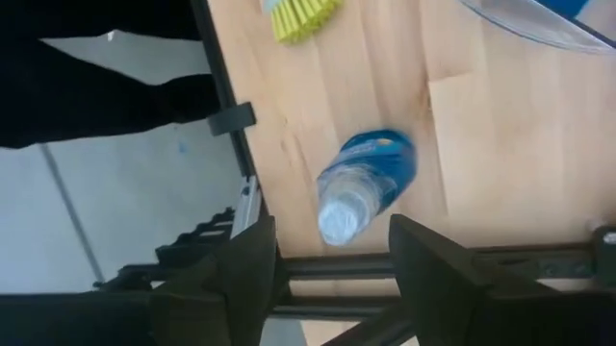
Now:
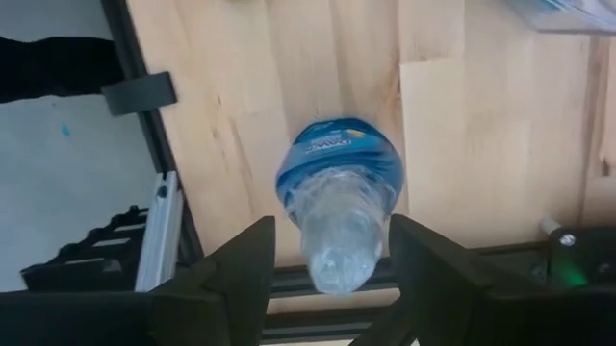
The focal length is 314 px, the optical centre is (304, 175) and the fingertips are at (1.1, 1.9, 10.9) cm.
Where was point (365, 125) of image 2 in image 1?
[397, 134]
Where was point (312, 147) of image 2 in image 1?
[347, 153]
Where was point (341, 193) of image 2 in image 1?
[345, 181]
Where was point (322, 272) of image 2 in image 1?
[328, 226]
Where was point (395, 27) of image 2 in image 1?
[421, 52]
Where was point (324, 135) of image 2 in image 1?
[360, 143]
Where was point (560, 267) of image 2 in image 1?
[605, 265]
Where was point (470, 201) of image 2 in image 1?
[507, 199]
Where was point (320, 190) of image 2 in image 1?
[333, 179]
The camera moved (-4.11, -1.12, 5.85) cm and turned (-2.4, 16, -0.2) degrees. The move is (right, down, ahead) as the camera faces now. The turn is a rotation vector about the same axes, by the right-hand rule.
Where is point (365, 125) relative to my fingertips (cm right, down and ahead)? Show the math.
Match in image 1: (397, 134)
Lens distortion: small
Without the rotation = (397, 134) rotated by (2.4, -16, 0.2) degrees = (307, 123)
Shift in x = 307 - 365 = -58 px
Pixels from centre = 307 - 304 = 3 px
Depth = (focal length * move right - pixels from centre * move ahead) / shift = (314 * (-4.11) - 3 * 5.85) / (-58) = (-1290.54 - 17.55) / (-58) = -1308.09 / (-58) = 22.6 cm
Right of the camera = (x - centre x) * depth / focal length = (365 - 304) * 22.6 / 314 = 4.4 cm
Down from the camera = (y - centre y) * depth / focal length = (125 - 175) * 22.6 / 314 = -3.6 cm
From the fingertips = (right, down, depth) - fingertips = (4.4, -3.6, 22.6) - (1.1, 1.9, 10.9) = (3.3, -5.5, 11.7) cm
Is that point where the fingertips would close? no
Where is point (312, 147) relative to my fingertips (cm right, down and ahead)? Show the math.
Match in image 1: (347, 153)
Lens distortion: small
Without the rotation = (347, 153) rotated by (2.4, -16, 0.2) degrees = (259, 140)
Shift in x = 259 - 312 = -53 px
Pixels from centre = 259 - 304 = -45 px
Depth = (focal length * move right - pixels from centre * move ahead) / shift = (314 * (-4.11) - (-45) * 5.85) / (-53) = (-1290.54 - (-263.25)) / (-53) = -1027.29 / (-53) = 19.4 cm
Right of the camera = (x - centre x) * depth / focal length = (312 - 304) * 19.4 / 314 = 0.5 cm
Down from the camera = (y - centre y) * depth / focal length = (147 - 175) * 19.4 / 314 = -1.7 cm
From the fingertips = (right, down, depth) - fingertips = (0.5, -1.7, 19.4) - (1.1, 1.9, 10.9) = (-0.6, -3.6, 8.5) cm
Is that point where the fingertips would close? no
